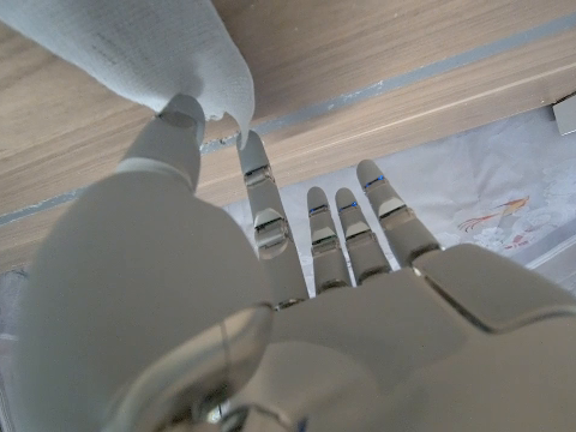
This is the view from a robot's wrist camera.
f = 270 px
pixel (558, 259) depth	389 mm
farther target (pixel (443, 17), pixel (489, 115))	pixel (489, 115)
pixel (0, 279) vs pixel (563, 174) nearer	pixel (563, 174)
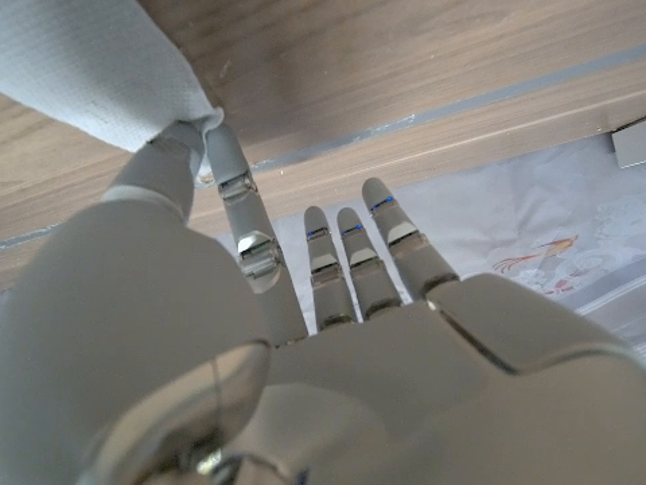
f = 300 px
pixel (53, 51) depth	68 mm
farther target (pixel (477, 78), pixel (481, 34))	pixel (477, 78)
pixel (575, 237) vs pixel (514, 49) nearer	pixel (514, 49)
